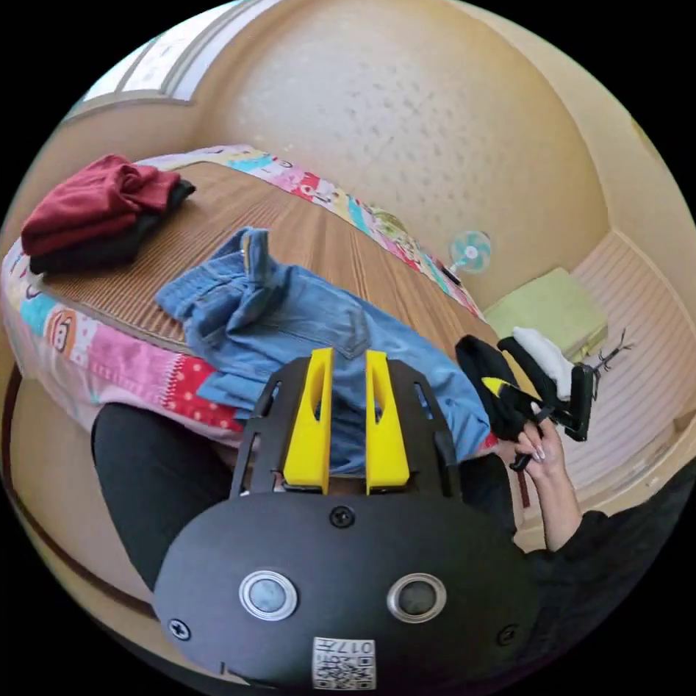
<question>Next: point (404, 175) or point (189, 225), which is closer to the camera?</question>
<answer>Point (189, 225).</answer>
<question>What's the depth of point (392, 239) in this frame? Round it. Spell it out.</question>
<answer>One hundred twenty-nine centimetres.</answer>
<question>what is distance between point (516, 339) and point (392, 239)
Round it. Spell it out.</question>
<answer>Ninety-eight centimetres.</answer>
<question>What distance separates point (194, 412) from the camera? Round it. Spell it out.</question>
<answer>Twenty-one centimetres.</answer>
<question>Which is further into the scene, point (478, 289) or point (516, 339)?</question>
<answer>Point (478, 289).</answer>
